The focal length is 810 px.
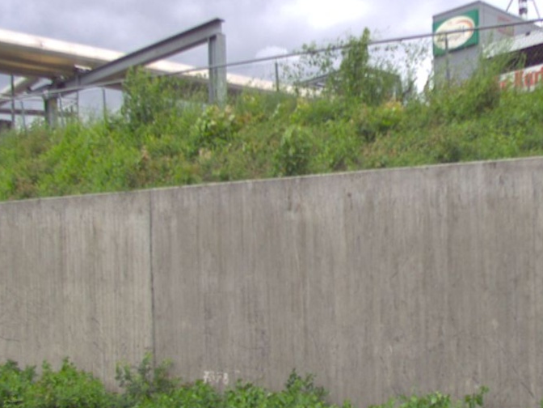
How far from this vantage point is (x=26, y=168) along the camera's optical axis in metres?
18.8

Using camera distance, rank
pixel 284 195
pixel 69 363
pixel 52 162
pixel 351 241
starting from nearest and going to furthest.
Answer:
pixel 351 241 → pixel 284 195 → pixel 69 363 → pixel 52 162

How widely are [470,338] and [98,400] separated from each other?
5.22 meters

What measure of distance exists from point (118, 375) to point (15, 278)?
3.17 metres

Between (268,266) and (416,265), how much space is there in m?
2.23

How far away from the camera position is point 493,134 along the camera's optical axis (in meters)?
10.6

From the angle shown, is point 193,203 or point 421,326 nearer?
point 421,326

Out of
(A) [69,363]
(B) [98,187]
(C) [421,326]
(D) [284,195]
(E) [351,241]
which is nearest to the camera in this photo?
(C) [421,326]

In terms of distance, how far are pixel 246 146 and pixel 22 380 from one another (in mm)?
5232

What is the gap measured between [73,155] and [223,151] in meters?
5.33

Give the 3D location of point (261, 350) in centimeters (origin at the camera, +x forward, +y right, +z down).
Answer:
(1061, -13, 188)

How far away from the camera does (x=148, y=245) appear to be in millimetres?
12115

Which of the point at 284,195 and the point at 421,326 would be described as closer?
the point at 421,326

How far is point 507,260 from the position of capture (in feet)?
28.0

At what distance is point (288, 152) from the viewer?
488 inches

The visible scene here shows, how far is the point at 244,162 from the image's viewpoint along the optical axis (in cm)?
1162

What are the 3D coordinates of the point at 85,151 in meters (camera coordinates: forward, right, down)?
(16.81, -3.73, -0.99)

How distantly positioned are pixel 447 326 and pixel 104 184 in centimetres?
767

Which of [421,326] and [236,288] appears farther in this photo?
[236,288]

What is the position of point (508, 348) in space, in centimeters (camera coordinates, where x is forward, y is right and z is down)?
(843, 255, 150)

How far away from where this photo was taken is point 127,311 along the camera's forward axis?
12.3 metres

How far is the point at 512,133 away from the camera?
10.5 m

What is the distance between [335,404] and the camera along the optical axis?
32.0 ft
